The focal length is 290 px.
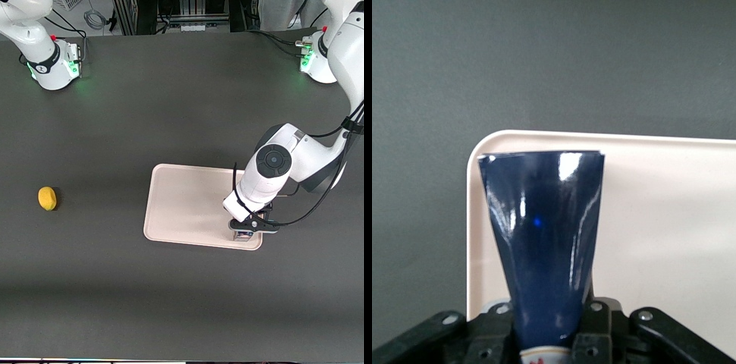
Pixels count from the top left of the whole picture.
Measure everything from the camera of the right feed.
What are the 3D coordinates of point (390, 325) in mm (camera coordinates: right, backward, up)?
(-133, -247, -118)

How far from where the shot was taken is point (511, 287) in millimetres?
114

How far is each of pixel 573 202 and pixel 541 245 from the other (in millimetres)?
20

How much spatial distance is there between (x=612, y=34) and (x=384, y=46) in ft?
0.59

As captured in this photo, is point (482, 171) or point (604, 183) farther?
point (604, 183)

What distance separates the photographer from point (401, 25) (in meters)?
0.24

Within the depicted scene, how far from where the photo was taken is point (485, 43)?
0.780ft

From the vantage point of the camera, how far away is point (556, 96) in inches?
9.38

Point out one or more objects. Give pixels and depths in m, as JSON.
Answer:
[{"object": "blue tube", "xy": [543, 250], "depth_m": 0.112}]

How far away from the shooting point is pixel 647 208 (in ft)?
0.79

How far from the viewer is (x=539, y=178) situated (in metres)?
0.11

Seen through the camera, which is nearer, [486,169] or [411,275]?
[486,169]

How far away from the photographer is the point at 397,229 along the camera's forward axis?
9.70 inches

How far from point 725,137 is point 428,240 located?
0.857 ft

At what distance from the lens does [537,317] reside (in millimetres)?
107

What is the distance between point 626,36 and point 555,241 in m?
0.19

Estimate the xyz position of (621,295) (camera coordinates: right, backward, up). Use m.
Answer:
(0.057, -0.244, -0.096)
